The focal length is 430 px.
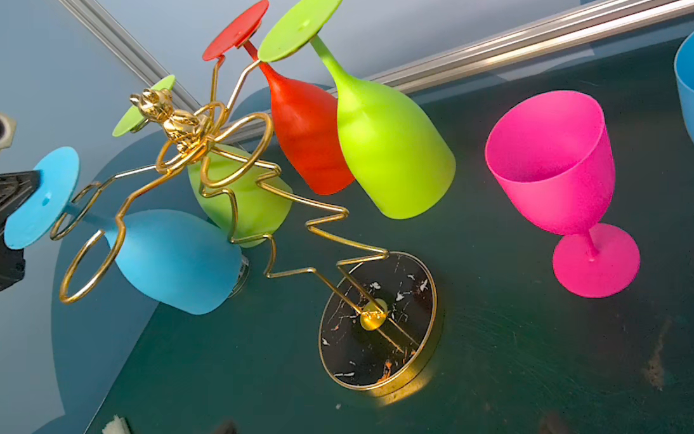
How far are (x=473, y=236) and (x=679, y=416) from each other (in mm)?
244

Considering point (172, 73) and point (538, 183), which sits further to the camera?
point (172, 73)

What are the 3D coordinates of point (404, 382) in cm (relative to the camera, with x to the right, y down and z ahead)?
(6.1, 15.5, 43.8)

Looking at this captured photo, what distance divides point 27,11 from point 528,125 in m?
0.85

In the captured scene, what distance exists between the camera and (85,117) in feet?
2.70

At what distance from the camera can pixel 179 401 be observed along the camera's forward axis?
2.122 ft

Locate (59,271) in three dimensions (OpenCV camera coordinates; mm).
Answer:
(-490, 86, 787)

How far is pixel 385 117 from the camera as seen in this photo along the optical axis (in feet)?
1.05

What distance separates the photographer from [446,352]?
433 mm

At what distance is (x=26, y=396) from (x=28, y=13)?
597mm

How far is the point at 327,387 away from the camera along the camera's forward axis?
0.50 m

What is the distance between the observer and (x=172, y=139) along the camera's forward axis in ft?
1.05

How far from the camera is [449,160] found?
1.176 feet

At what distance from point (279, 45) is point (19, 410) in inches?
30.15

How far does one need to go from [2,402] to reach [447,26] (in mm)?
866

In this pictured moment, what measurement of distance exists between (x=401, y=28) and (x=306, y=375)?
462 millimetres

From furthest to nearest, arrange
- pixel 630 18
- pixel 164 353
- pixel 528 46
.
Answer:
pixel 164 353 > pixel 528 46 > pixel 630 18

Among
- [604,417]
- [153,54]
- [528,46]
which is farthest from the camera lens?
[153,54]

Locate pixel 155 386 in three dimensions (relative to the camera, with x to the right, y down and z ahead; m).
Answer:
(-0.292, 0.243, 0.704)

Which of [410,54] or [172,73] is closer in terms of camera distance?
[410,54]

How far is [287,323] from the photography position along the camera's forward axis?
600mm

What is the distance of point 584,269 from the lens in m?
0.39

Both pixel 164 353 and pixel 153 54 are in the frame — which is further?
pixel 153 54
